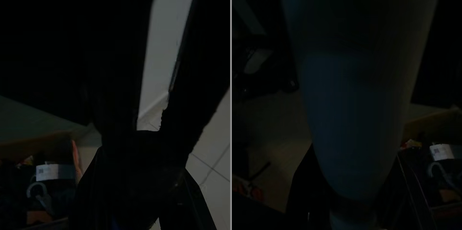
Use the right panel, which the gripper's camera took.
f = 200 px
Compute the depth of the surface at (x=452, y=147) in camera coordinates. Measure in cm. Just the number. 69.5
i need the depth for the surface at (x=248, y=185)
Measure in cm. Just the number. 78.7
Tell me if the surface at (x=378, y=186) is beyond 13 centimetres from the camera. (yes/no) no
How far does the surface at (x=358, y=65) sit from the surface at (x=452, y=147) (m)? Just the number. 0.746
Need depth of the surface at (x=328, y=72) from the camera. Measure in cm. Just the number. 6.0
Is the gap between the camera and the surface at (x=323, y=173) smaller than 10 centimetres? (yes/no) yes
